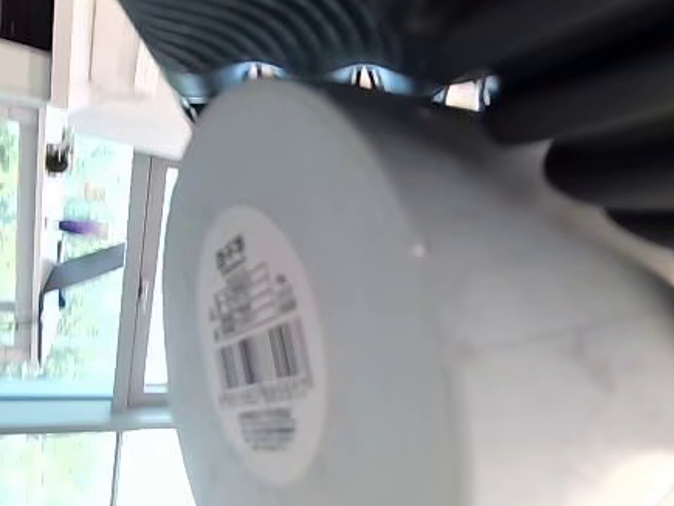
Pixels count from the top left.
Q: Tell me how far into the scene the spot at (491, 112) sits, measured from the camera. I need it in cm.
A: ~6.2 cm
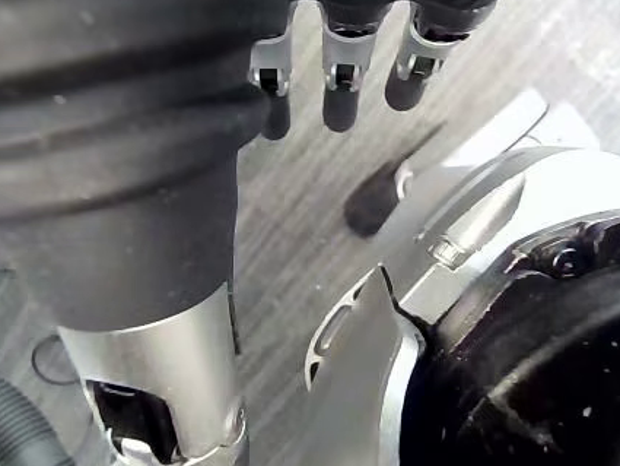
Q: Tell me how far into the scene the spot at (317, 234) sits, measured from the camera. I need it in cm.
A: ~61.5 cm
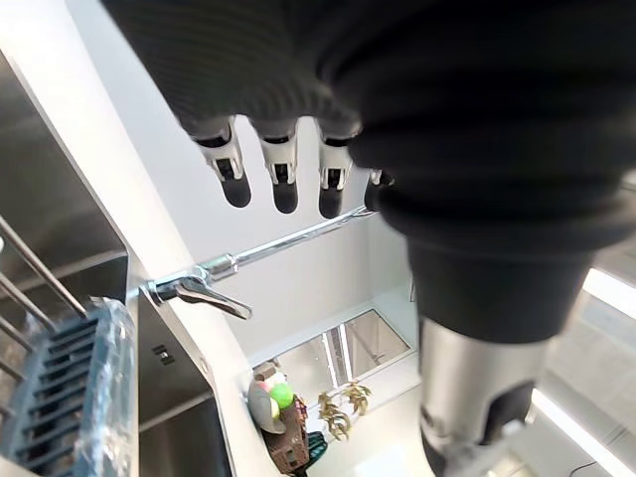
Q: Tell me how far into the scene the spot at (155, 415) sits, measured from the camera. I need it in cm.
A: ~52.6 cm
